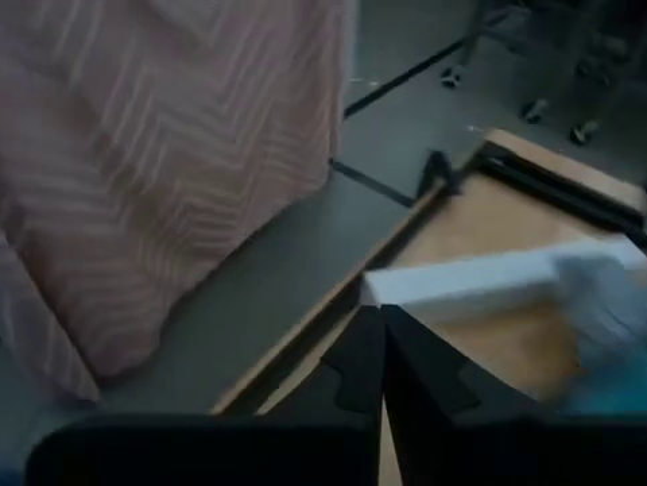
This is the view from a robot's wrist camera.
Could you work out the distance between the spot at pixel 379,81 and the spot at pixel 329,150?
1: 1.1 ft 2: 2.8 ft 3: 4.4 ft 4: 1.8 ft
3
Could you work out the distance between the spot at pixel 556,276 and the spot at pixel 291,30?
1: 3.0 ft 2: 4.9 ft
1
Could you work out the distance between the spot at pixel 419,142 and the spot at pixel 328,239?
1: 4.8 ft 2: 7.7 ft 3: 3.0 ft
3
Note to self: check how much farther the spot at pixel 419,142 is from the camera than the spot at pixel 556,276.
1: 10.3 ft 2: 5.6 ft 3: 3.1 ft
2
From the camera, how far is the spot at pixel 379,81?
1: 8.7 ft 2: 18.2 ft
1
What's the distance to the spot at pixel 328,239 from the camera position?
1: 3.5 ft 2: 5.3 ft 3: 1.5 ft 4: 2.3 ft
2
